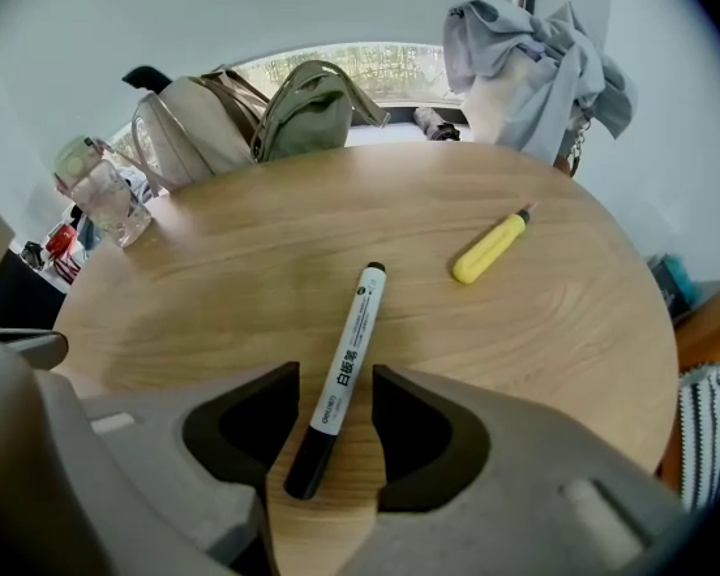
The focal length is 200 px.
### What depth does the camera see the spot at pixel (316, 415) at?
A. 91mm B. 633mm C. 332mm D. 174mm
A.

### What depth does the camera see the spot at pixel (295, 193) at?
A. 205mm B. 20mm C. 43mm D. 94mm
A.

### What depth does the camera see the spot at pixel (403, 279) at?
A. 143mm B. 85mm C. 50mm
A.

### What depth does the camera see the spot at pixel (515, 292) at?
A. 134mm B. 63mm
A.

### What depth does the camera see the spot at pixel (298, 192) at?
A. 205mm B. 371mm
A.

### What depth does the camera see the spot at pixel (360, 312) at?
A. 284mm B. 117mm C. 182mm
B.

